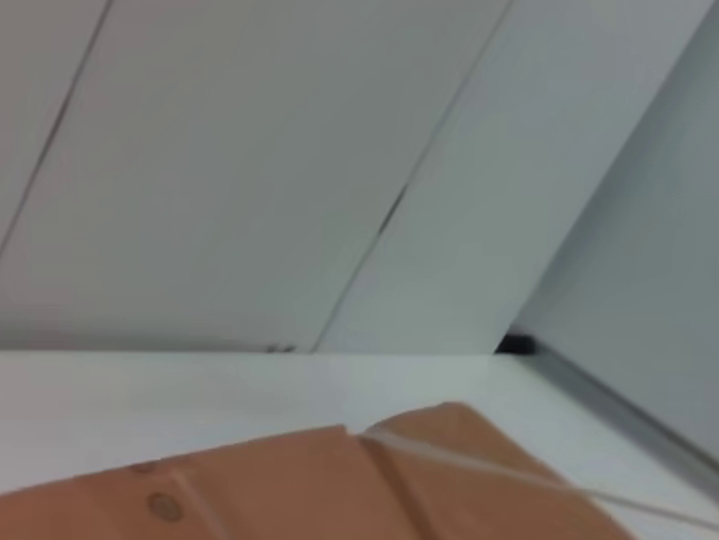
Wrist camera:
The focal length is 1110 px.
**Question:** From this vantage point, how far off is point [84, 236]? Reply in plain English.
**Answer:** Roughly 78.8 cm.

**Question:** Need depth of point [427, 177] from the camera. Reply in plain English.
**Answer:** Roughly 102.5 cm from the viewpoint.

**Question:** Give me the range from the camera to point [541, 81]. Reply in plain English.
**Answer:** About 106.1 cm from the camera.

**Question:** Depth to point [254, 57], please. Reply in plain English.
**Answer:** About 80.1 cm.

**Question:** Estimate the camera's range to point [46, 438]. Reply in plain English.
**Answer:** That's 70.1 cm.

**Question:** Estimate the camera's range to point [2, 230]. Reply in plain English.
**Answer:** I'd say 73.8 cm.

